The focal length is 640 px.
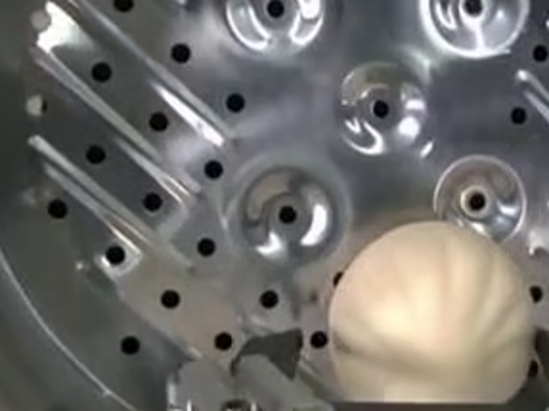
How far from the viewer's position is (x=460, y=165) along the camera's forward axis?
0.771 feet

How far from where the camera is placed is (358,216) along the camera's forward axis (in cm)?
23.7

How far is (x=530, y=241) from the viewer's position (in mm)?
238

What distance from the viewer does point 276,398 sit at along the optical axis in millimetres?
158

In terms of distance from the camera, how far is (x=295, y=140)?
0.234 m

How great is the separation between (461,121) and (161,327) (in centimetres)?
13.4

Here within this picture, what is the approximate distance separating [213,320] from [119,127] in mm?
76

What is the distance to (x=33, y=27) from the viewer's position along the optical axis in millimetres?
224

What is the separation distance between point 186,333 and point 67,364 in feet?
0.132

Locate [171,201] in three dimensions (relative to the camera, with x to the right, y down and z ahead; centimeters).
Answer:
(-3.5, -0.1, 23.6)

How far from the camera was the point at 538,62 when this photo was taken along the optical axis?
23.0 centimetres

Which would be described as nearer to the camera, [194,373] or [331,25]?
[194,373]

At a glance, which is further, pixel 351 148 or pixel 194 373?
pixel 351 148

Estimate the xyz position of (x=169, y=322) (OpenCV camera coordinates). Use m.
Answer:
(-0.037, 0.042, 0.241)

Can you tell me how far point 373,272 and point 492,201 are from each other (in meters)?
0.055

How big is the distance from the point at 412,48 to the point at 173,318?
13.2 centimetres

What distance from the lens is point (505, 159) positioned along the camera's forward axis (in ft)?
0.769

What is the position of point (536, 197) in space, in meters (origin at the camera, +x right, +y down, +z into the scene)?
(0.103, -0.003, 0.236)

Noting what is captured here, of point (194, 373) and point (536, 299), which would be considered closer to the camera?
point (194, 373)

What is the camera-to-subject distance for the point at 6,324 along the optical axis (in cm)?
21.1

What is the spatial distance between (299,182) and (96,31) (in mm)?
85
